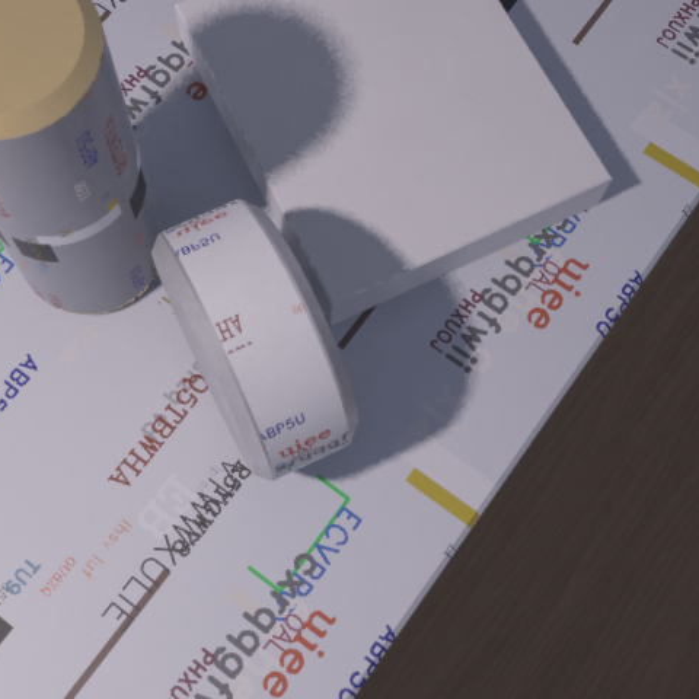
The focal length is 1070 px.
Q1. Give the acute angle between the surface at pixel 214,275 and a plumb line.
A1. 79°

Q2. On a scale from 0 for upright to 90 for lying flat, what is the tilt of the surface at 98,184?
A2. 0°

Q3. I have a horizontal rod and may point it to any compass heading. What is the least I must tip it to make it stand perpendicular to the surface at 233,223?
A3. 55°

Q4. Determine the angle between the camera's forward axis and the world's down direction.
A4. 18°

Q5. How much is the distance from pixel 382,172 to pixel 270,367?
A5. 11 centimetres

